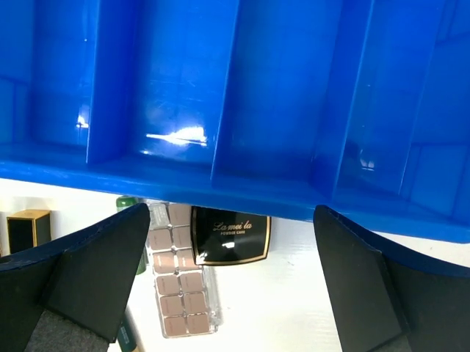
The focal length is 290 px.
**Question:** How big is the gap between the gripper tips and the blue bin near <277, 108>, in mm? A rough figure will do. Say it as you would aloud.
**Answer:** One hundred twenty-two millimetres.

